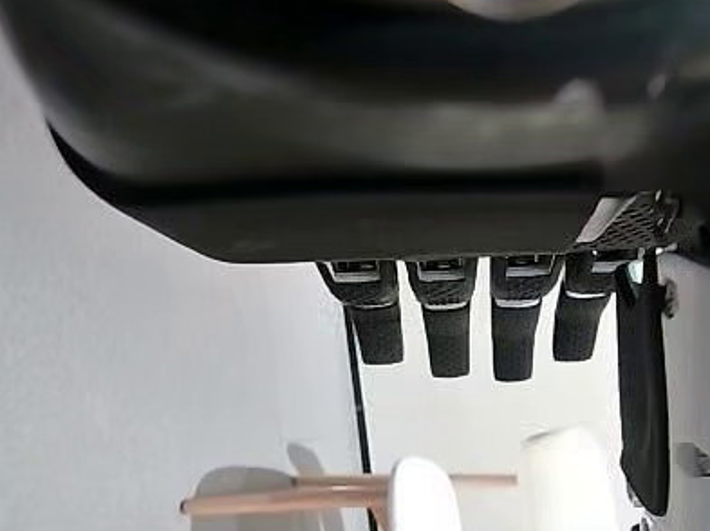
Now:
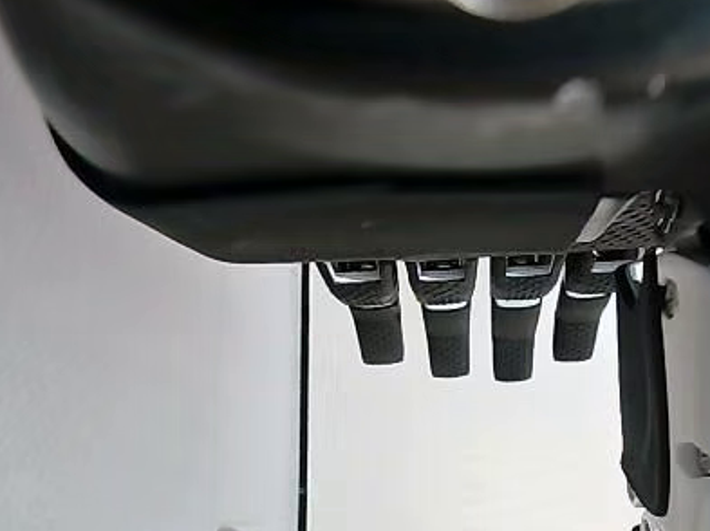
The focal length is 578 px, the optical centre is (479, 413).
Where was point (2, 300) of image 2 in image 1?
[43, 218]
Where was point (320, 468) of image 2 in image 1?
[375, 381]
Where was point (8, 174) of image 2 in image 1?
[21, 80]
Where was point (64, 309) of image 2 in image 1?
[104, 226]
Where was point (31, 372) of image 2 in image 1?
[85, 292]
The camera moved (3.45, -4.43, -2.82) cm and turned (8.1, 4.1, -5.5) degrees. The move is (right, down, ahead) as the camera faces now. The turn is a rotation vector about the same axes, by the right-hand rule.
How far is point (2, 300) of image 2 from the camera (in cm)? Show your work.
Match in image 1: (43, 218)
Lens distortion: small
With the camera's turn undone = (43, 218) rotated by (-8.1, -4.1, 5.5) degrees = (13, 254)
Parallax in y = 254 − 300 = -46 px
Pixels from centre = 254 − 413 = -159 px
Depth = (focal length × move down − pixels from centre × move ahead) / parallax = (578 × (-4.43) − (-159) × (-2.82)) / (-46) = (-2560.54 − 448.38) / (-46) = -3008.92 / (-46) = 65.4 cm
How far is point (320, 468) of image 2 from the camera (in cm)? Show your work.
Match in image 1: (375, 381)
Lens distortion: small
With the camera's turn undone = (375, 381) rotated by (-8.1, -4.1, 5.5) degrees = (331, 451)
Parallax in y = 451 − 468 = -17 px
Pixels from centre = 451 − 413 = 38 px
Depth = (focal length × move down − pixels from centre × move ahead) / parallax = (578 × (-4.43) − 38 × (-2.82)) / (-17) = (-2560.54 − (-107.16)) / (-17) = -2453.38 / (-17) = 144.3 cm
